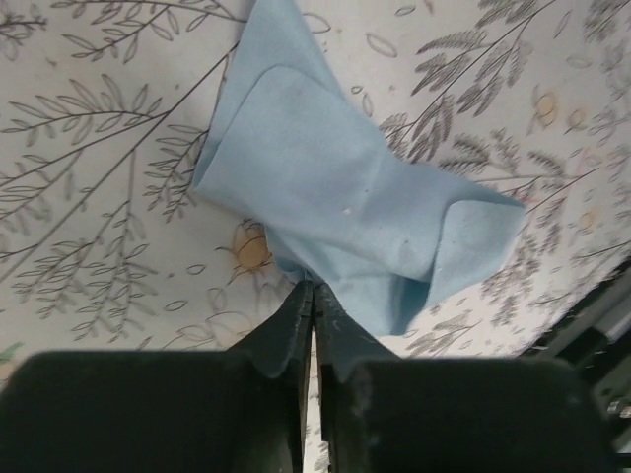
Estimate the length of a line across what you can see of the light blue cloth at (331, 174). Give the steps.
True size ~ 11.0 cm
Edges: (227, 81), (460, 289)
Size in pixels = sqrt((460 - 227)**2 + (289 - 81)**2) = 312 px
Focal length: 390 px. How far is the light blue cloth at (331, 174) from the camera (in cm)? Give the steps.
Depth = focal length * true size / size in pixels = 390 * 11.0 / 312 = 13.8 cm
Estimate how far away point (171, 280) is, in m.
0.13
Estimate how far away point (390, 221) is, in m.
0.13
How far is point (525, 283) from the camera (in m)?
0.19
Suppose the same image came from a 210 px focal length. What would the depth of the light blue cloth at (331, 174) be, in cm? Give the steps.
Depth = focal length * true size / size in pixels = 210 * 11.0 / 312 = 7.4 cm
